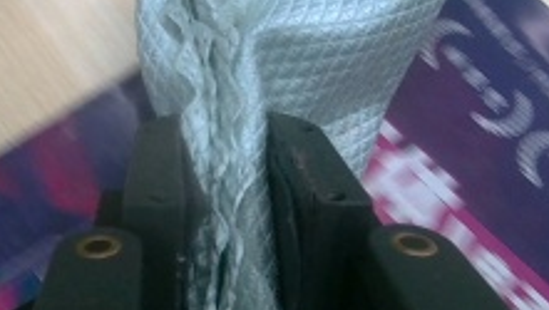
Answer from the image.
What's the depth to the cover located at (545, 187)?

13 cm

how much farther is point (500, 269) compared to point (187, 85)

3 cm

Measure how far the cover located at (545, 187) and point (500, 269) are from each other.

2 cm

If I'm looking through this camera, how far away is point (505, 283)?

12 cm

